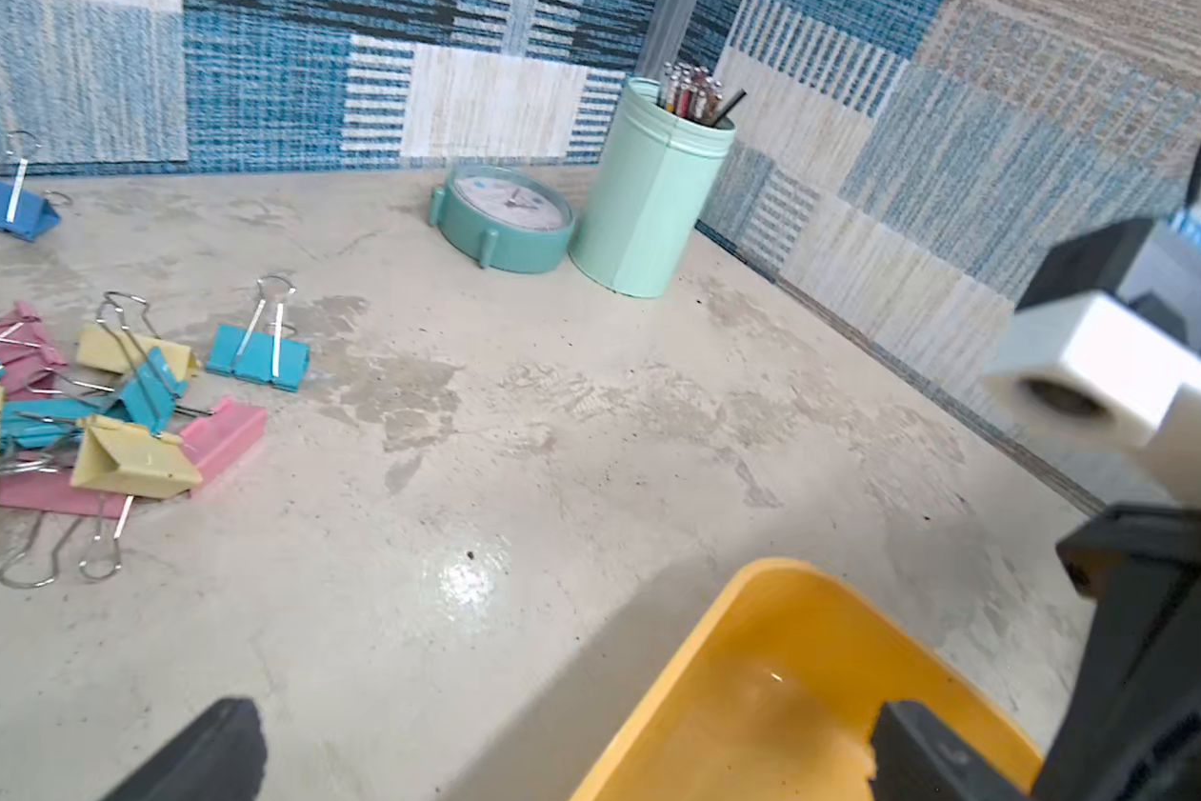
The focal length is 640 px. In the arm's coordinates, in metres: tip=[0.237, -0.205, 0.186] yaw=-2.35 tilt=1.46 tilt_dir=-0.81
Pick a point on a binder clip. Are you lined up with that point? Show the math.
Binder clip: pixel (250, 354)
Spot straight below the gripper: below the image
Offset right in the image ≈ -0.147 m
Offset up in the image ≈ 0.257 m
Image right, in the arm's axes = (cos(yaw), sin(yaw)) = (cos(-2.35), sin(-2.35)) = (-0.703, -0.711)
Image up, in the arm's axes = (-sin(yaw), cos(yaw)) = (0.711, -0.703)
Move = offset right × image right + offset up × image up = -0.147 × (-0.703, -0.711) + 0.257 × (0.711, -0.703) = (0.286, -0.076) m
New position = tip + move = (0.237, -0.205) + (0.286, -0.076) = (0.523, -0.281) m
Length of the move = √(0.286² + (-0.076)²) = 0.296 m
Lined up (within 0.02 m)? 0.296 ≥ 0.02, so no
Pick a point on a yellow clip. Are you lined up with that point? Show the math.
Yellow clip: pixel (130, 462)
Spot straight below the gripper: below the image
Offset right in the image ≈ -0.149 m
Offset up in the image ≈ 0.145 m
Image right, in the arm's axes = (cos(yaw), sin(yaw)) = (cos(-2.35), sin(-2.35)) = (-0.703, -0.711)
Image up, in the arm's axes = (-sin(yaw), cos(yaw)) = (0.711, -0.703)
Move = offset right × image right + offset up × image up = -0.149 × (-0.703, -0.711) + 0.145 × (0.711, -0.703) = (0.208, 0.004) m
New position = tip + move = (0.237, -0.205) + (0.208, 0.004) = (0.445, -0.201) m
Length of the move = √(0.208² + 0.004²) = 0.208 m
Lined up (within 0.02 m)? 0.208 ≥ 0.02, so no
